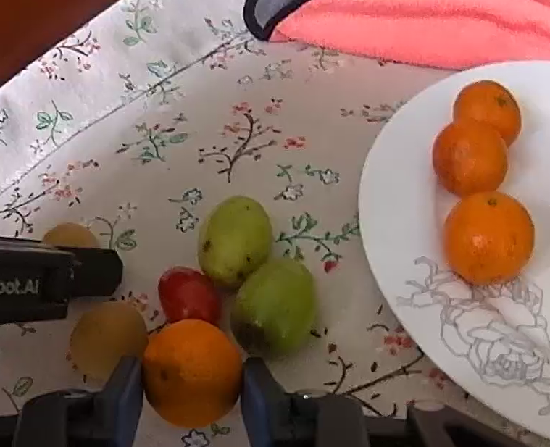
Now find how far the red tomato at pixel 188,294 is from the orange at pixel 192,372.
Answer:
7 centimeters
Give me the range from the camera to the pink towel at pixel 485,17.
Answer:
28 centimeters
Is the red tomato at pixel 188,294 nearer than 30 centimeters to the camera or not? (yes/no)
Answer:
Yes
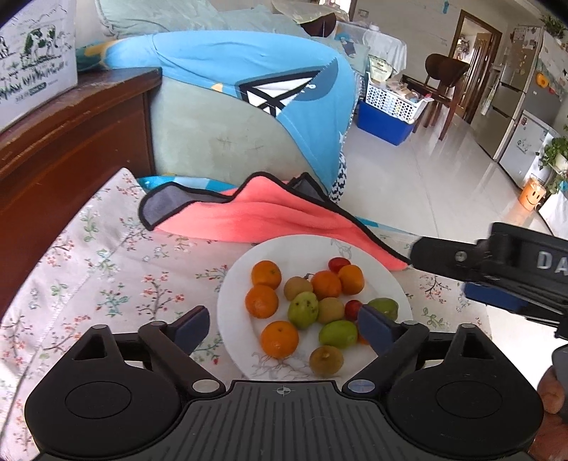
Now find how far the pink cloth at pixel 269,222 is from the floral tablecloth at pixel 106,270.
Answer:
21 centimeters
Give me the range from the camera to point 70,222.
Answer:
26 centimeters
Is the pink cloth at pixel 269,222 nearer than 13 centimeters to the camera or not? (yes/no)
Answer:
No
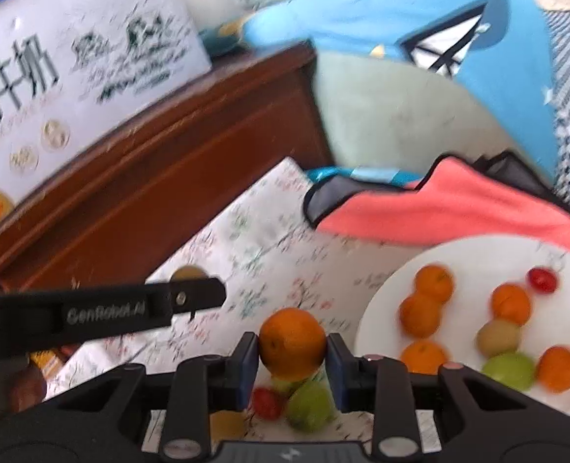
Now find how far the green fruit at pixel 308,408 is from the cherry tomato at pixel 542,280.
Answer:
19 centimeters
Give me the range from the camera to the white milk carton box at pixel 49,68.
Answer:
29 centimeters
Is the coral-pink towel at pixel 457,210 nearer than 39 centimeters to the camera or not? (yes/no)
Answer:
Yes
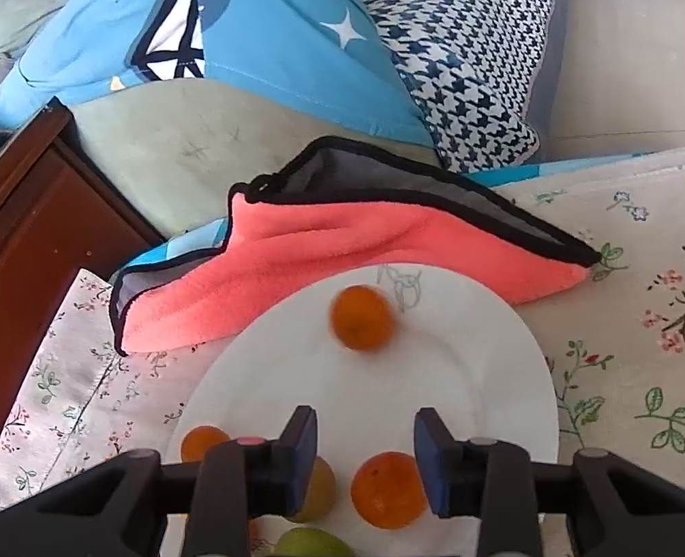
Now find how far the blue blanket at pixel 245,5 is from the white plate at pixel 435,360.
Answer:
23 centimeters
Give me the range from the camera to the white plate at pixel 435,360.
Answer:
23 centimeters
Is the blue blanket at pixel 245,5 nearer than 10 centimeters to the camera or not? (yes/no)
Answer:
No
